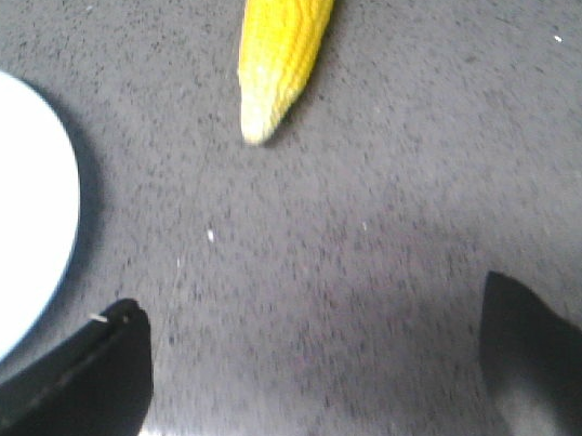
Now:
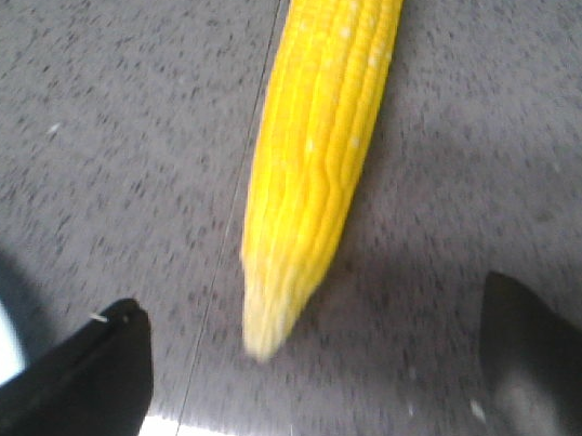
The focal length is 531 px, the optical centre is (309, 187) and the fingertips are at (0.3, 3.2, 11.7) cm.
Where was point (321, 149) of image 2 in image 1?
out of view
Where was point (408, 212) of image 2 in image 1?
[367, 59]
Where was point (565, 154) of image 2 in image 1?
[486, 16]
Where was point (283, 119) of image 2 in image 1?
out of view
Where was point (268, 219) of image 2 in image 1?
[258, 37]
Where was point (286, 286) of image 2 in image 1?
[272, 85]
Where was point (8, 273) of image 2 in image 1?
[57, 105]
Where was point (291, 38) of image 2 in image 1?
out of view
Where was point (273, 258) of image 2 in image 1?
[262, 65]
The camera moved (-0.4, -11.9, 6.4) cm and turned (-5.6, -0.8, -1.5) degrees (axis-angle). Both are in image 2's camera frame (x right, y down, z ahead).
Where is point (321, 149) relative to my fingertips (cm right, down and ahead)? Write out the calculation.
Same point in image 1: out of view, so can't triangulate
Estimated depth ≈ 21.5 cm
Right of the camera = (x - centre x) * depth / focal length = (321 - 309) * 21.5 / 531 = 0.5 cm
Down from the camera = (y - centre y) * depth / focal length = (149 - 187) * 21.5 / 531 = -1.5 cm
From the fingertips = (right, down, depth) - fingertips = (0.5, -1.5, 21.5) - (0.3, 3.2, 11.7) = (0.2, -4.7, 9.8) cm
If I closed now, would that point be between the fingertips? no
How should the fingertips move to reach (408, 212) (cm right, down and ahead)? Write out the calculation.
Same point in image 1: (367, 59)
Lens distortion: small
With the camera's turn undone = (367, 59) rotated by (5.6, 0.8, 1.5) degrees = (380, 4)
Disparity in y = 4 - 212 = -208 px
Pixels from centre = 4 - 187 = -183 px
Depth = (focal length * move down - pixels from centre * move ahead) / disparity = (531 * (-11.9) - (-183) * 6.4) / (-208) = (-6318.9 - (-1171.2)) / (-208) = -5147.7 / (-208) = 24.7 cm
Right of the camera = (x - centre x) * depth / focal length = (408 - 309) * 24.7 / 531 = 4.6 cm
Down from the camera = (y - centre y) * depth / focal length = (212 - 187) * 24.7 / 531 = 1.2 cm
From the fingertips = (right, down, depth) - fingertips = (4.6, 1.2, 24.7) - (0.3, 3.2, 11.7) = (4.3, -2.0, 13.0) cm
If I closed now, would that point be between the fingertips? no
